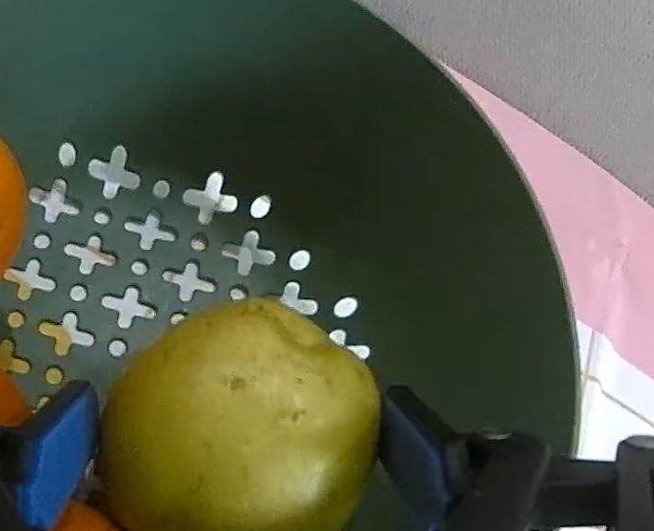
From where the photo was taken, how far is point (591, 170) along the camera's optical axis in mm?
328

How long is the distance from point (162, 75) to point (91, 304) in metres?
0.071

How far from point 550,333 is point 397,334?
2.14 inches

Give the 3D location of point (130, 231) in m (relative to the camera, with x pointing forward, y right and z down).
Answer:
(0.214, -0.061, -0.011)

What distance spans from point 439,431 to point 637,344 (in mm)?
190

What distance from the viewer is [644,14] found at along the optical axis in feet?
0.983

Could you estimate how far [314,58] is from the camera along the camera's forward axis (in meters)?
0.182

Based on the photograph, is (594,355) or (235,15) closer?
(235,15)

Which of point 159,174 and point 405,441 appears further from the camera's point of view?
point 159,174

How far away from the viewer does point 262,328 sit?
13.2 cm

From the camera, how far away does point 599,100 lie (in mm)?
328

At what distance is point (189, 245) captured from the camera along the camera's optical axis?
0.219 metres

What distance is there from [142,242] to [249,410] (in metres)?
0.107

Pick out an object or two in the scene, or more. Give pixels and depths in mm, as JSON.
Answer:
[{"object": "yellow-green apple", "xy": [241, 430], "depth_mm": 122}]

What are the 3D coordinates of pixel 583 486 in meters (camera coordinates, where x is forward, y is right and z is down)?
(0.094, 0.038, 0.032)

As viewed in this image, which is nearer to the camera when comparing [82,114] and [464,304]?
[464,304]

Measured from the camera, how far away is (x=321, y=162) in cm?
20.1

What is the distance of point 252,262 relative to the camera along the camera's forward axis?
0.223 meters
